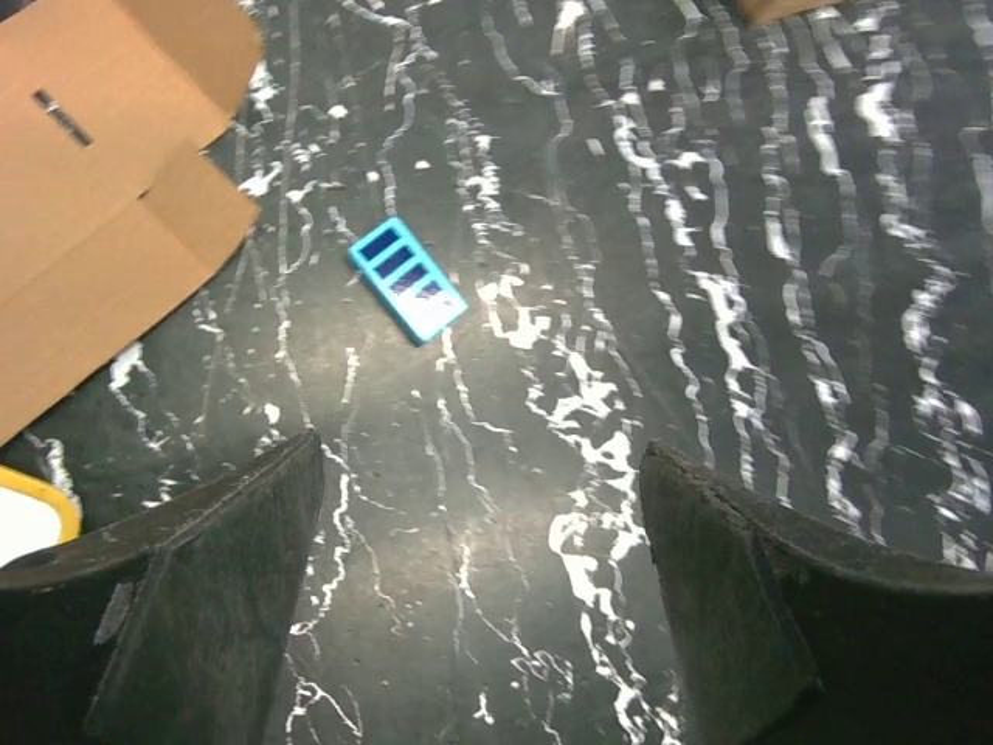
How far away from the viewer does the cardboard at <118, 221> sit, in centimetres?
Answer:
27.1 centimetres.
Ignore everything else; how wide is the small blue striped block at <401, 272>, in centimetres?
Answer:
3.2 centimetres.
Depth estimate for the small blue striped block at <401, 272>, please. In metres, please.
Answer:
0.295 metres.
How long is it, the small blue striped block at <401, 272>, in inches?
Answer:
2.3 inches.
